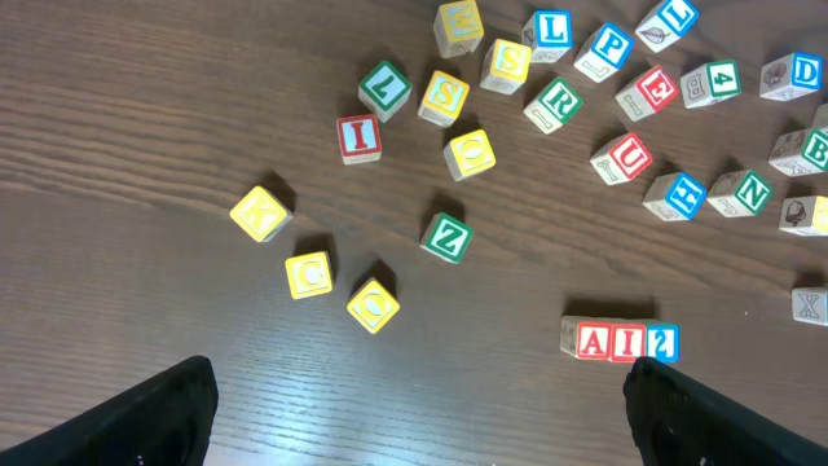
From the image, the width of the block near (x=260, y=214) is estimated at three centimetres.
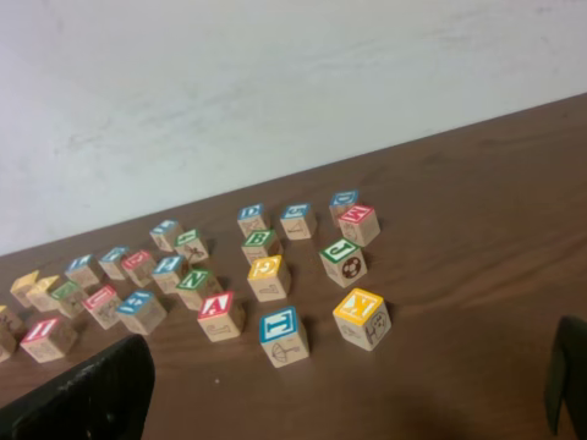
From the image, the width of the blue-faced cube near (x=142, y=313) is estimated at four centimetres.
